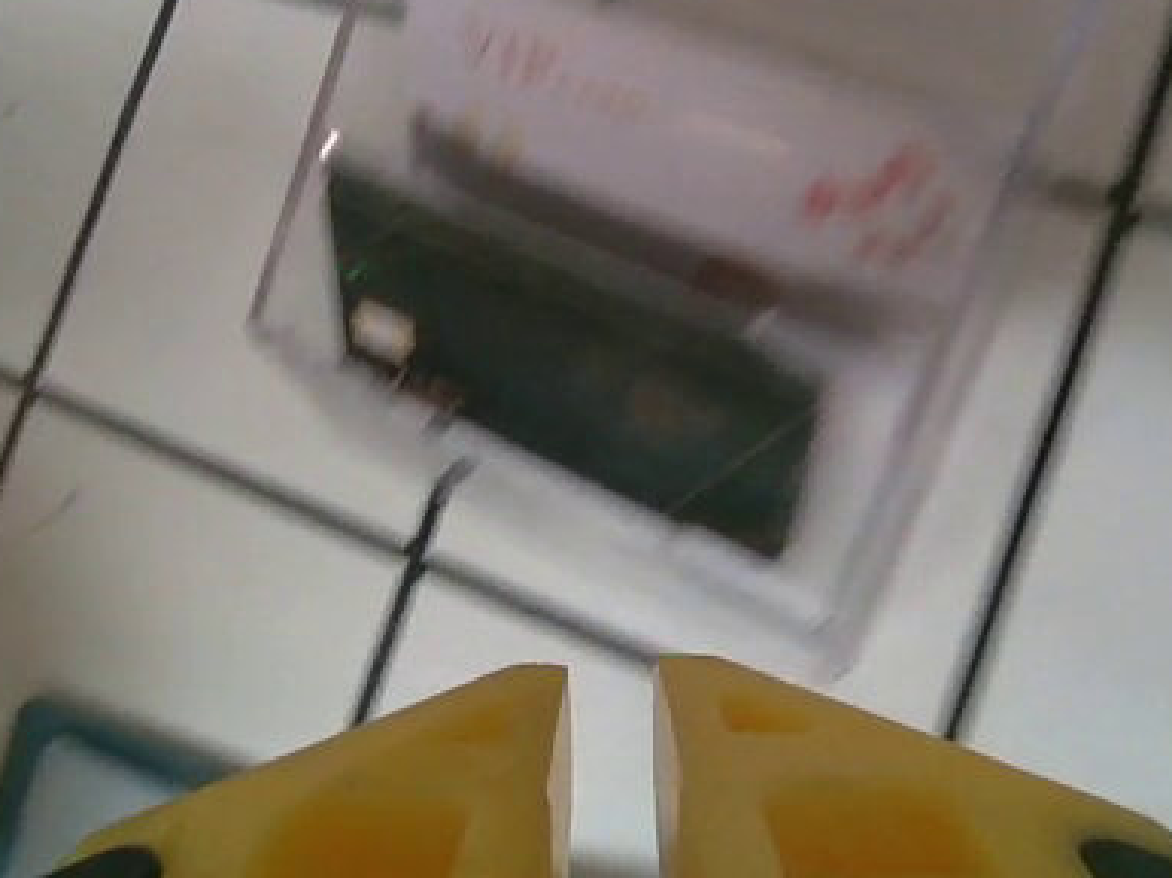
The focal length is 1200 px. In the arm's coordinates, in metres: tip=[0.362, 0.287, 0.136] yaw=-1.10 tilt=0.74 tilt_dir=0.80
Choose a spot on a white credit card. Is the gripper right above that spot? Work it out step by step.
White credit card: at (784, 165)
Going straight down, the gripper lands at: (807, 634)
Error right in the picture ≈ 0.007 m
Error up in the picture ≈ 0.066 m
Picture right, in the arm's axes = (cos(yaw), sin(yaw)) = (cos(-1.10), sin(-1.10)) = (0.454, -0.891)
Picture up, in the arm's axes = (-sin(yaw), cos(yaw)) = (0.891, 0.454)
Move = error right · picture right + error up · picture up = 0.007 · (0.454, -0.891) + 0.066 · (0.891, 0.454) = (0.062, 0.024) m
Goal = tip + move = (0.362, 0.287) + (0.062, 0.024) = (0.424, 0.311) m
Distance to move = √(0.062² + 0.024²) = 0.066 m
Lined up (within 0.02 m)? 0.066 ≥ 0.02, so no
